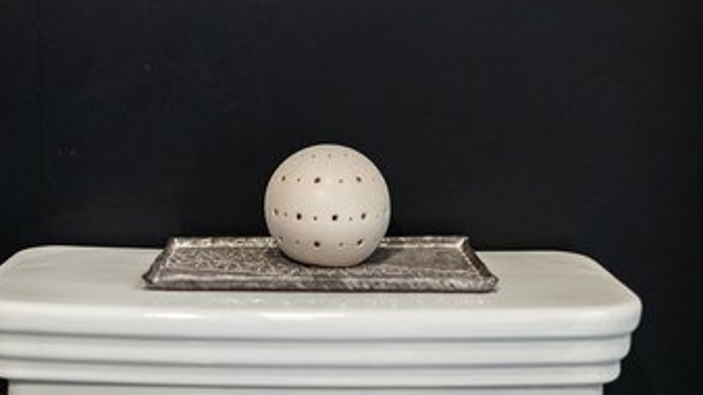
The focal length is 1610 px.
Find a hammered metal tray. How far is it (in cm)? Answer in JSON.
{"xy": [294, 275], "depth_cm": 114.1}
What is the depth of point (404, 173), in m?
1.29
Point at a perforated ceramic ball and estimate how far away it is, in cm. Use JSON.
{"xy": [327, 206], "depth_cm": 113.2}
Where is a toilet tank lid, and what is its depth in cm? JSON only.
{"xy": [298, 314], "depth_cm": 108.8}
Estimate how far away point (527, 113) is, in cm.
128.9
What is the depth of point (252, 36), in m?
1.28
